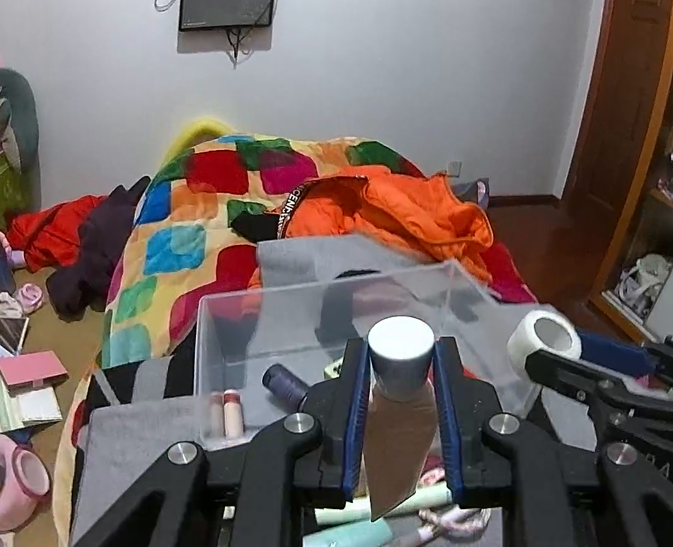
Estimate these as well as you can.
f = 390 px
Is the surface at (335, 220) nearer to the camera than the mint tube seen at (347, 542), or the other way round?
The mint tube seen at (347, 542) is the nearer one.

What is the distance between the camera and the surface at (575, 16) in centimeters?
Depth: 160.2 centimeters.

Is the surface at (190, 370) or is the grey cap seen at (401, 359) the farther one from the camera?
The farther one is the surface at (190, 370).

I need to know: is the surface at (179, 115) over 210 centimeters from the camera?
No.

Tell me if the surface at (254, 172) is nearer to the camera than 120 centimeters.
Yes.

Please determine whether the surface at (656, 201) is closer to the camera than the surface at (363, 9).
Yes.

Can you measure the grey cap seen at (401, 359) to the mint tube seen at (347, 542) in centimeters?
Just about 18.3 centimeters.

